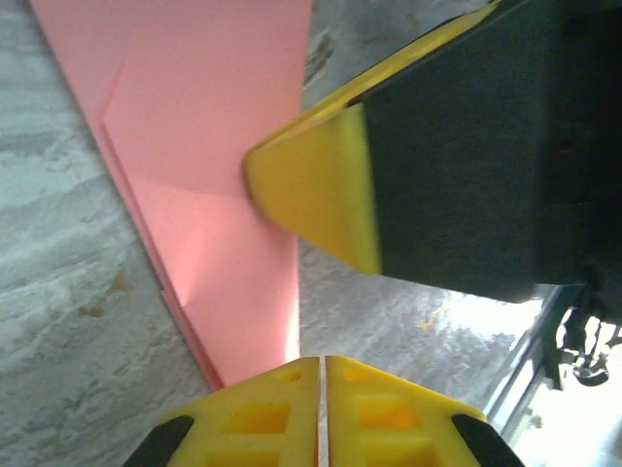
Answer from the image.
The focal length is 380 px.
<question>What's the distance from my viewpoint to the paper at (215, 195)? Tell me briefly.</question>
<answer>9.5 cm.</answer>
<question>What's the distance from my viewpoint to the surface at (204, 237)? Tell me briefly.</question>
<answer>9.5 cm.</answer>
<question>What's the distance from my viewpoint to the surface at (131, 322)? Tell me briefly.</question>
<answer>8.6 cm.</answer>
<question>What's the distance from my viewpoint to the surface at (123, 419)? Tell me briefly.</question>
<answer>8.7 cm.</answer>
